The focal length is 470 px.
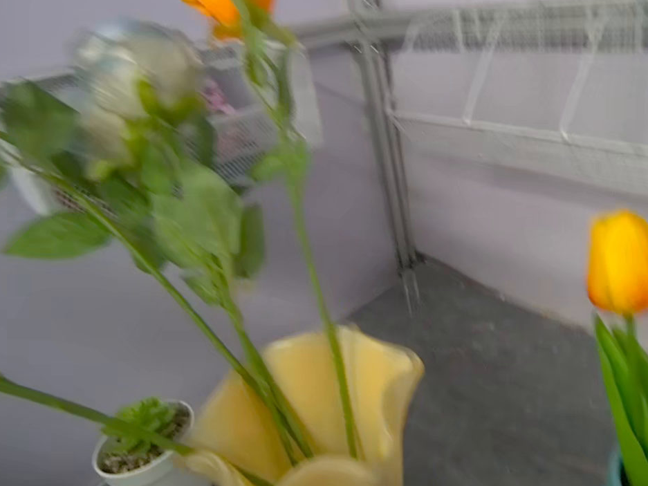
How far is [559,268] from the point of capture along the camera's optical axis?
60.8 cm

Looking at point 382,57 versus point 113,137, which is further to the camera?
point 382,57

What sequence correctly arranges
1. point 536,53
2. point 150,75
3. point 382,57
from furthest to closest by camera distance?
1. point 382,57
2. point 536,53
3. point 150,75

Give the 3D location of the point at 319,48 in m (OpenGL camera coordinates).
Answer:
(0.004, 0.249, -0.691)

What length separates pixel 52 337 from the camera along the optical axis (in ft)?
1.999

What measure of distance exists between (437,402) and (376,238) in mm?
311

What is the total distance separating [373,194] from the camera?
0.780 meters

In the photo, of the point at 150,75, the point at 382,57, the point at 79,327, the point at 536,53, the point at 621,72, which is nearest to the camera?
the point at 150,75

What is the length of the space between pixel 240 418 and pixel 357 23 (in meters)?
0.554

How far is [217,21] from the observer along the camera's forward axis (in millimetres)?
298

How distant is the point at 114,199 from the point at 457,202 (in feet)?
1.737

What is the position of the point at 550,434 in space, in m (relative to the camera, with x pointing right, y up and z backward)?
(0.255, -0.204, -0.471)

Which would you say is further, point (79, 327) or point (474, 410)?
point (79, 327)

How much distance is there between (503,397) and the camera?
538 mm

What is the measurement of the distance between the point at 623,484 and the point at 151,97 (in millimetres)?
356

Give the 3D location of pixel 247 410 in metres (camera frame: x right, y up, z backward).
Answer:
(-0.052, -0.117, -0.366)

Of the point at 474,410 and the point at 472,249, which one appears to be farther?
the point at 472,249

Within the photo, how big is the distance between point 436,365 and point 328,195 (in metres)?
0.291

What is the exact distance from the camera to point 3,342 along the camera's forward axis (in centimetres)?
59.0

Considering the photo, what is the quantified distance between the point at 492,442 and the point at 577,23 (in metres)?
0.446

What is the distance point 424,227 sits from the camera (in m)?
0.847

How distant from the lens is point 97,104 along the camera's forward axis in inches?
14.04

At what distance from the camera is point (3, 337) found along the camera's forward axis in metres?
0.587
